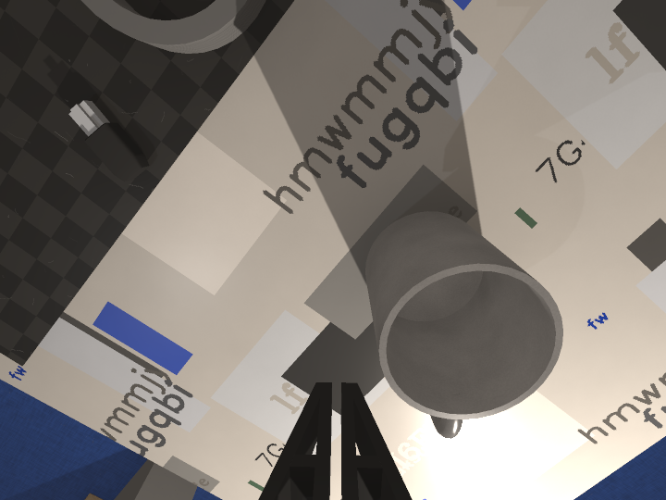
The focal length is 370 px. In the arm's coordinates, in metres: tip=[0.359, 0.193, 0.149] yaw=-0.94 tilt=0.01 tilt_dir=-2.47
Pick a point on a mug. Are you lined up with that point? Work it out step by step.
Mug: at (457, 320)
Going straight down, the gripper lands at: (337, 259)
Gap right in the picture ≈ 0.075 m
Gap up in the picture ≈ -0.035 m
Picture right, in the arm's axes = (cos(yaw), sin(yaw)) = (cos(-0.94), sin(-0.94)) = (0.590, -0.808)
Picture up, in the arm's axes = (-sin(yaw), cos(yaw)) = (0.808, 0.590)
Move = gap right × picture right + gap up × picture up = 0.075 × (0.590, -0.808) + (-0.035) × (0.808, 0.590) = (0.016, -0.081) m
New position = tip + move = (0.359, 0.193) + (0.016, -0.081) = (0.375, 0.112) m
Length of the move = √(0.016² + (-0.081)²) = 0.083 m
Lined up (within 0.02 m)? 0.083 ≥ 0.02, so no
